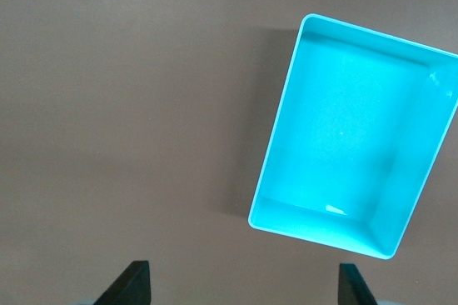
### How far apart are the fingertips and the turquoise bin near (283, 131)? Report lengths in inches. No need to be exact.
16 inches

